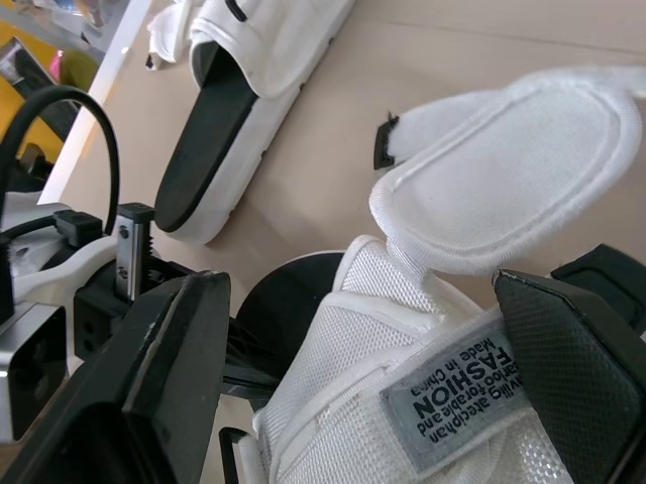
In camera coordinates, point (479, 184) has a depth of 11.2 centimetres.
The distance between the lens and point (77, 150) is 57.1 centimetres.
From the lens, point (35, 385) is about 15.1 centimetres away.
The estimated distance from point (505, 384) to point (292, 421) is 6.7 centimetres.
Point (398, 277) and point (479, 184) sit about 3.6 centimetres from each other.
